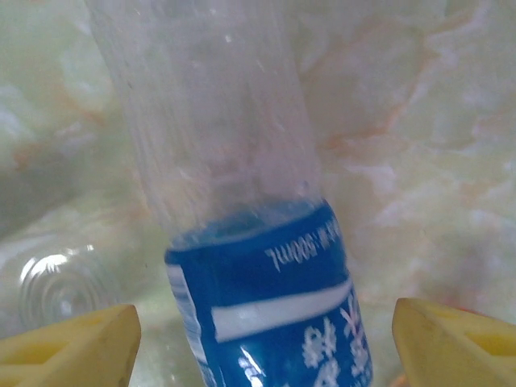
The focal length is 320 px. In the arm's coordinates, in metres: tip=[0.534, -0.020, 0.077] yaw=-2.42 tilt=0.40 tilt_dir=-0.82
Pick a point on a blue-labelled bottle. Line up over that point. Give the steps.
Blue-labelled bottle: pixel (230, 154)
Going straight down, the gripper lands at: (266, 316)
Offset right in the picture ≈ -0.016 m
Offset up in the picture ≈ 0.053 m
Picture right, in the arm's axes = (cos(yaw), sin(yaw)) = (cos(-2.42), sin(-2.42)) = (-0.751, -0.661)
Picture up, in the arm's axes = (-sin(yaw), cos(yaw)) = (0.661, -0.751)
Move = offset right × picture right + offset up × picture up = -0.016 × (-0.751, -0.661) + 0.053 × (0.661, -0.751) = (0.047, -0.029) m
Goal = tip + move = (0.534, -0.020) + (0.047, -0.029) = (0.581, -0.049) m
Length of the move = √(0.047² + (-0.029)²) = 0.055 m
Lined up already (within 0.02 m)? 0.055 ≥ 0.02, so no
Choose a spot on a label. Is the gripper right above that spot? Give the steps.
Label: pixel (266, 281)
Going straight down, the gripper lands at: (266, 316)
Offset right in the picture ≈ 0.000 m
Offset up in the picture ≈ 0.012 m
Picture right, in the arm's axes = (cos(yaw), sin(yaw)) = (cos(-2.42), sin(-2.42)) = (-0.751, -0.661)
Picture up, in the arm's axes = (-sin(yaw), cos(yaw)) = (0.661, -0.751)
Move = offset right × picture right + offset up × picture up = 0.000 × (-0.751, -0.661) + 0.012 × (0.661, -0.751) = (0.008, -0.009) m
Goal = tip + move = (0.534, -0.020) + (0.008, -0.009) = (0.542, -0.029) m
Length of the move = √(0.008² + (-0.009)²) = 0.012 m
Lined up (within 0.02 m)? 0.012 < 0.02, so yes
